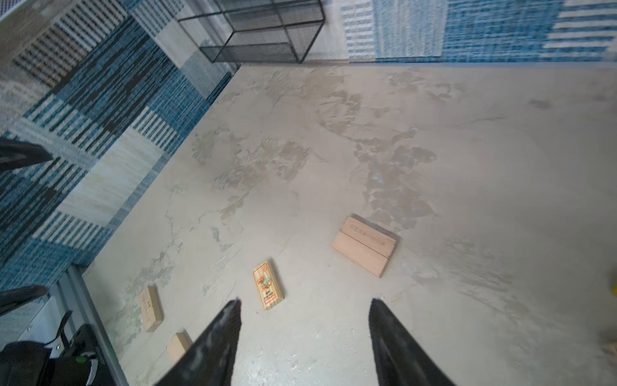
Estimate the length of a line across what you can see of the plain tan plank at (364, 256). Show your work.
Actual size ≈ 7.3 cm
Endpoints: (335, 239), (384, 268)
Apparent size = √((384 - 335)² + (268 - 239)²) = 57 px
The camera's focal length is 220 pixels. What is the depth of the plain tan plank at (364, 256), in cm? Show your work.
Depth = focal length × actual size / apparent size = 220 × 7.3 / 57 = 28.2 cm
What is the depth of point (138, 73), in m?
0.58
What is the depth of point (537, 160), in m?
0.28
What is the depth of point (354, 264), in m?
0.30
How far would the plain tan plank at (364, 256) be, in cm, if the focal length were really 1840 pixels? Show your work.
Depth = focal length × actual size / apparent size = 1840 × 7.3 / 57 = 235.6 cm
